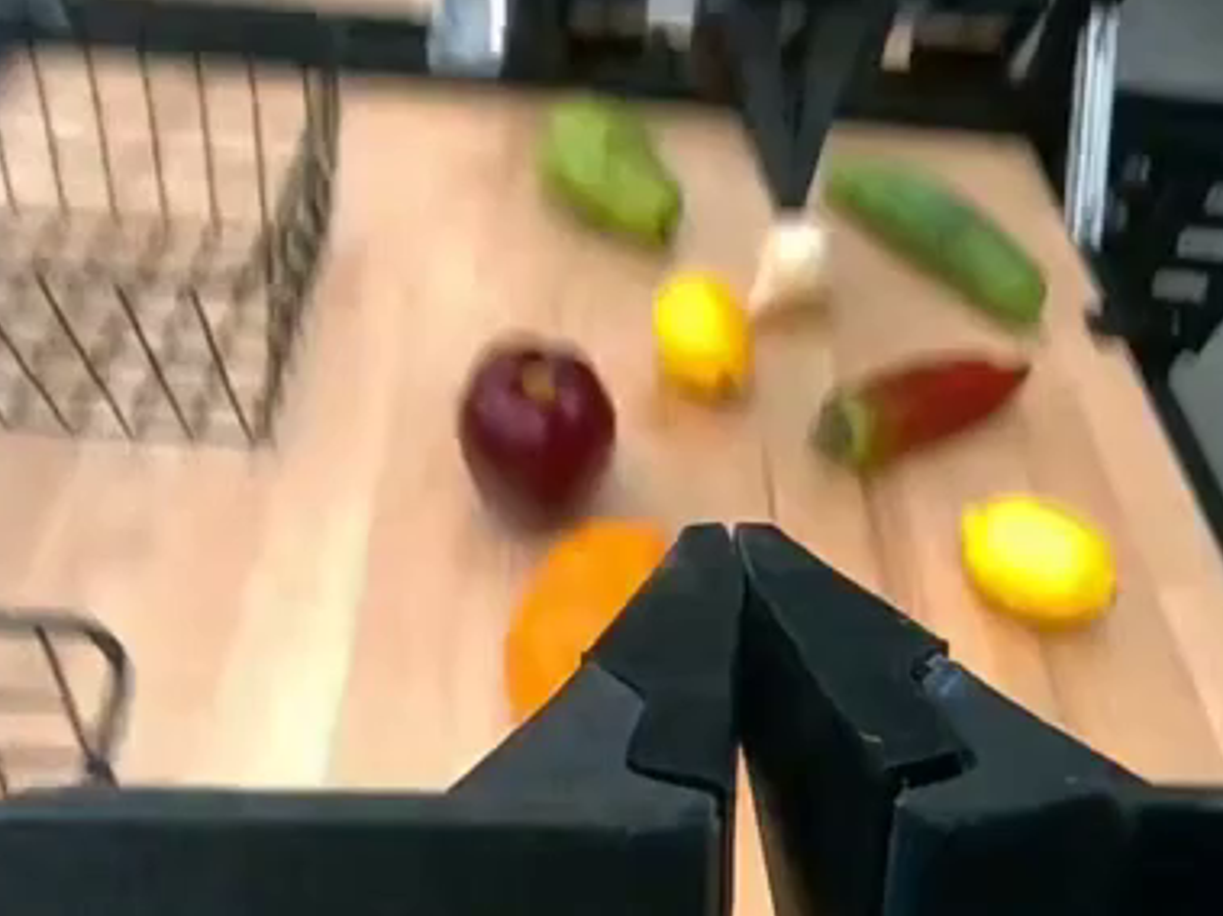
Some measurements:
**To move the pepper near 930,398 closer to the middle of the picture, which way would it have to go, right or left?**
Left.

**With the camera looking straight north, which compass direction, west or east, leads from the apple toward the pepper near 930,398?**
East.

**In image coordinates where y increases downward, which object has the smaller y value: the lemon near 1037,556 or the pepper near 930,398?**
The pepper.

**After img = np.fliplr(img), which side of the orange fruit near 595,572 is the lemon on, right or left?**
Left.

**A curtain is raised over the photo from its bottom edge. Which of the pepper near 930,398 or the orange fruit near 595,572 gets covered first?**
The orange fruit.

**Sweeping your eyes across this photo in one direction, from which side, left or right, should you start so that the lemon is seen before the orange fruit near 595,572?**
Right.

